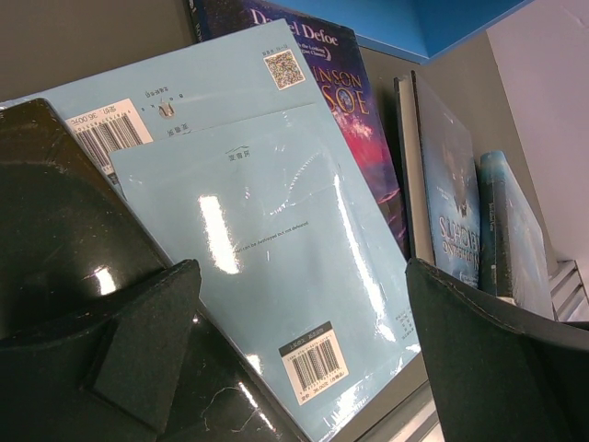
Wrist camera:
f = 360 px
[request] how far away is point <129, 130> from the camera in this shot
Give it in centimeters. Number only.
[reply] 16.0
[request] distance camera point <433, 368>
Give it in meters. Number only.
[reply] 0.120
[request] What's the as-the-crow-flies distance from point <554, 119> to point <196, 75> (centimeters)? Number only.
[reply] 68.4
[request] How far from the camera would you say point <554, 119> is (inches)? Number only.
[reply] 24.7
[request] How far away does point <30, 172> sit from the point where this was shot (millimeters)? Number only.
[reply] 125
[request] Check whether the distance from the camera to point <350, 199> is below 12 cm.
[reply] Nope.
